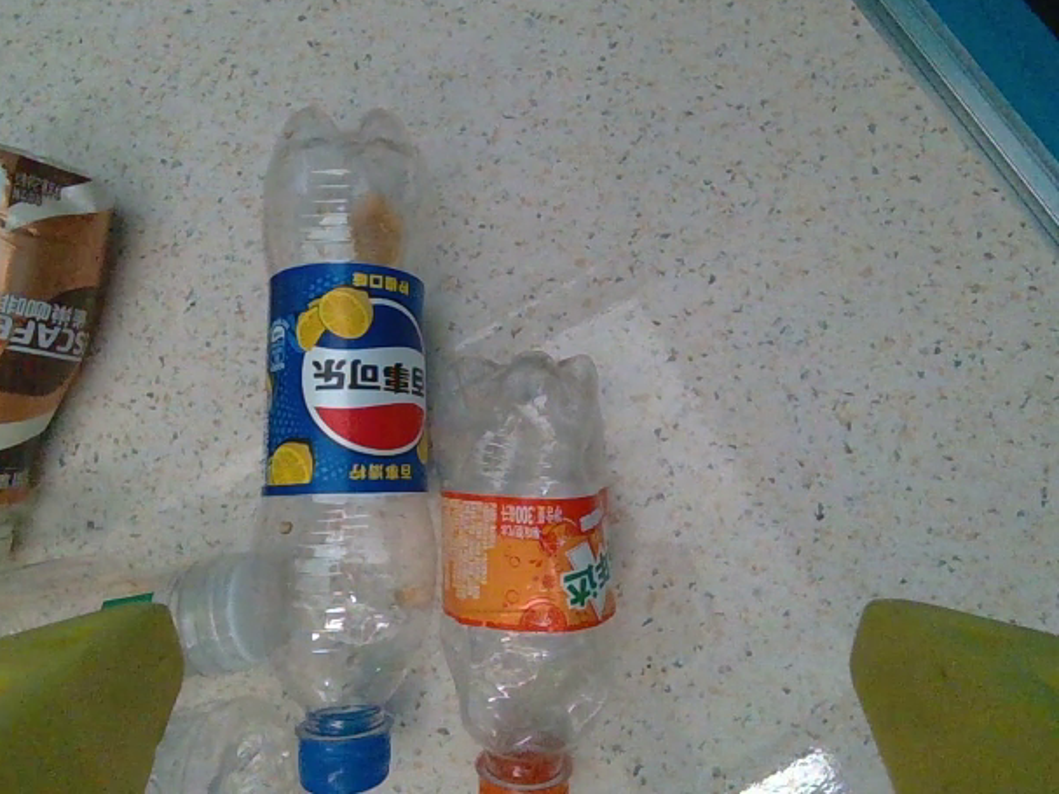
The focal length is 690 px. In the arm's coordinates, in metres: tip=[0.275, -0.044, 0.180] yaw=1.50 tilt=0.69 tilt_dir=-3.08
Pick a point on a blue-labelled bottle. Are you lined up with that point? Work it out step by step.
Blue-labelled bottle: pixel (344, 527)
Going straight down, the gripper lands at: (556, 581)
Offset right in the picture ≈ -0.066 m
Offset up in the picture ≈ 0.016 m
Picture right, in the arm's axes = (cos(yaw), sin(yaw)) = (cos(1.50), sin(1.50)) = (0.071, 0.997)
Picture up, in the arm's axes = (-sin(yaw), cos(yaw)) = (-0.997, 0.071)
Move = offset right × picture right + offset up × picture up = -0.066 × (0.071, 0.997) + 0.016 × (-0.997, 0.071) = (-0.021, -0.065) m
Goal = tip + move = (0.275, -0.044) + (-0.021, -0.065) = (0.254, -0.109) m
Length of the move = √((-0.021)² + (-0.065)²) = 0.068 m
Lined up (within 0.02 m)? 0.068 ≥ 0.02, so no
